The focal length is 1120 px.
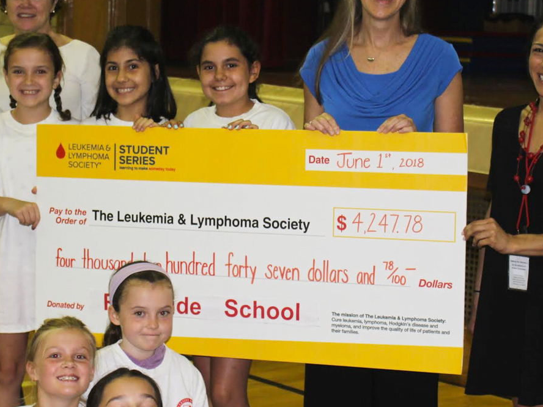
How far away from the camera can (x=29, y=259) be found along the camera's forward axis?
313 centimetres

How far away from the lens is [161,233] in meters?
2.93

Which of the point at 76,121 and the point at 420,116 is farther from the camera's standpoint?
the point at 76,121

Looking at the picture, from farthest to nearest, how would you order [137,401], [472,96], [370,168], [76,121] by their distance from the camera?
[472,96] > [76,121] > [370,168] > [137,401]

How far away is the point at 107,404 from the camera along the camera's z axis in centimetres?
231

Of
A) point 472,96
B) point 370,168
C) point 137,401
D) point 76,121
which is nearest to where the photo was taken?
point 137,401

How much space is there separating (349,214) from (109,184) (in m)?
0.65

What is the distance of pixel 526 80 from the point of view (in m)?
7.55

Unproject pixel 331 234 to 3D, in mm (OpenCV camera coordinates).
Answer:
(148, 77, 2795)

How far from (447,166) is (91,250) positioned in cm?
97

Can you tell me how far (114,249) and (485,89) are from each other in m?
4.15

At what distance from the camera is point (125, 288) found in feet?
8.99

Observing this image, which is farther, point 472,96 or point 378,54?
point 472,96

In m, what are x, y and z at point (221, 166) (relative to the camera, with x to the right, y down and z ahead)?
(-0.13, -0.09, 2.87)

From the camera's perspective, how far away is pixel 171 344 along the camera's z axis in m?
2.89

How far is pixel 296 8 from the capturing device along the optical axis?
8.87 m

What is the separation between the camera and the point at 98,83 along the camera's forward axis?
355 centimetres

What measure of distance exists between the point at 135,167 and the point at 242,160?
30 centimetres

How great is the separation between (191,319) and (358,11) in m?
0.89

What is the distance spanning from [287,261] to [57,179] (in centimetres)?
67

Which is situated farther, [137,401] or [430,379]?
[430,379]

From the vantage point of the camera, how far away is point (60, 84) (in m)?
3.45

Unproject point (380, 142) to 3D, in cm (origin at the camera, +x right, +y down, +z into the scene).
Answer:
(26, -15, 269)
